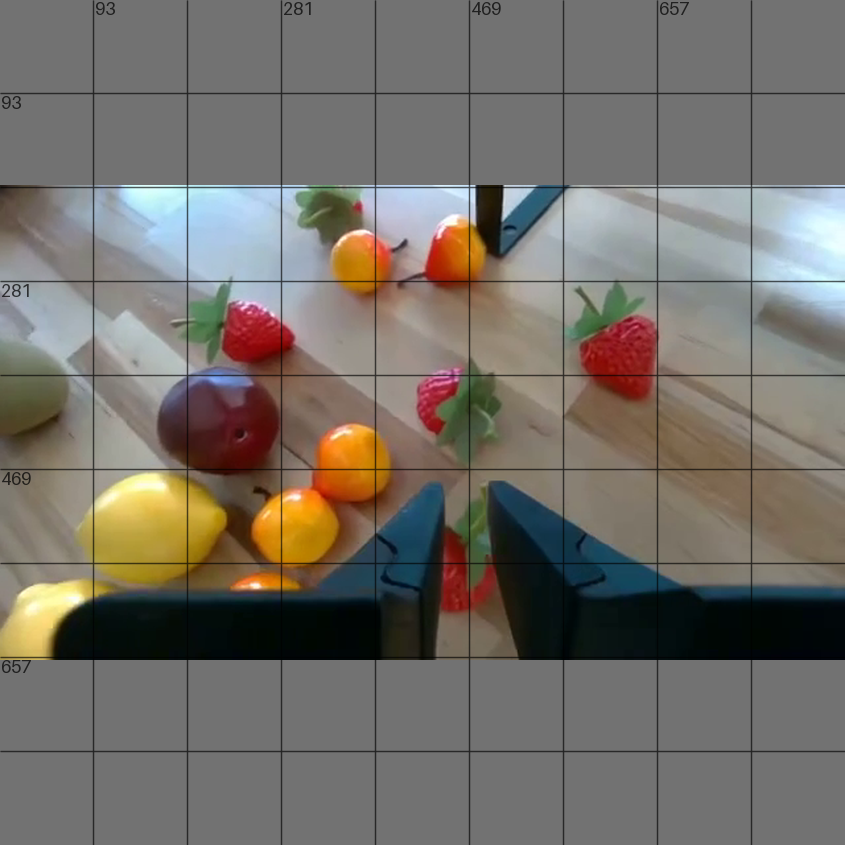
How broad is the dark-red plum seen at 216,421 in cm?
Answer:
4.5
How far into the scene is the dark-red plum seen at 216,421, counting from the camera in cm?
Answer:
17.0
